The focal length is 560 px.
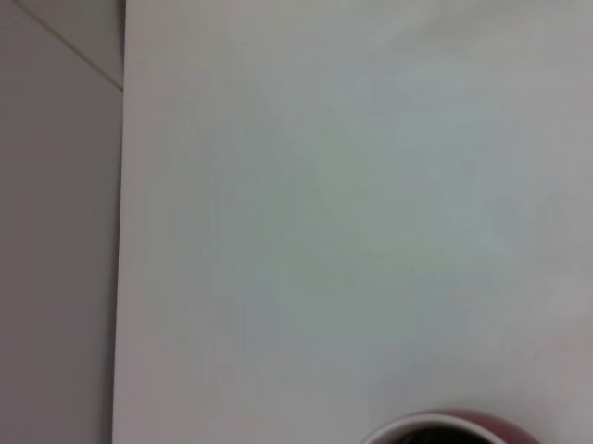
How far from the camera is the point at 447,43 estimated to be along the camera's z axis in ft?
1.251

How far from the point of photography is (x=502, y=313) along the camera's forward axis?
0.991 feet

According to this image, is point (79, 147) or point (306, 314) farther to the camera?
point (79, 147)

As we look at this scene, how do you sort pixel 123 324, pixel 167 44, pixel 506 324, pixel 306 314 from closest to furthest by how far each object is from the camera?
pixel 506 324
pixel 306 314
pixel 123 324
pixel 167 44

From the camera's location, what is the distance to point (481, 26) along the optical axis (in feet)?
1.225

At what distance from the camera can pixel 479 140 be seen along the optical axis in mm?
345

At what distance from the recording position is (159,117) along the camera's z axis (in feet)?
1.606

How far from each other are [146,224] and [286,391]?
0.609ft

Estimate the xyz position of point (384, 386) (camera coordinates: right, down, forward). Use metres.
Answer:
(0.052, 0.091, 0.317)

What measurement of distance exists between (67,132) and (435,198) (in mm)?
294

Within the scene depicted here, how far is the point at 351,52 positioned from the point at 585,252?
8.47 inches

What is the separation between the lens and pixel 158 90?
1.651 ft

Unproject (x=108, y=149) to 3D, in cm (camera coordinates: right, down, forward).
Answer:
(-15.8, -6.6, 49.5)

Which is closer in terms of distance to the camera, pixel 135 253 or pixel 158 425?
pixel 158 425

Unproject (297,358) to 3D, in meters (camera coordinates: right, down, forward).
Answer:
(0.005, 0.083, 0.347)

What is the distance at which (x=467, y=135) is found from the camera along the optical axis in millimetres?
350

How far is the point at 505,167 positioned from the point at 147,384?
0.274m

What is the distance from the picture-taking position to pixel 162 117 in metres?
0.488

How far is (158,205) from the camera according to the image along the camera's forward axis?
1.480ft

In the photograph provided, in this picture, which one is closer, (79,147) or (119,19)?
(79,147)

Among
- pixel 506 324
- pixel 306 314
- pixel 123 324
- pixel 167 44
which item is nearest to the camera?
pixel 506 324

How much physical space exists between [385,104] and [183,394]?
23.8 centimetres

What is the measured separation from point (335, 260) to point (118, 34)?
347 mm
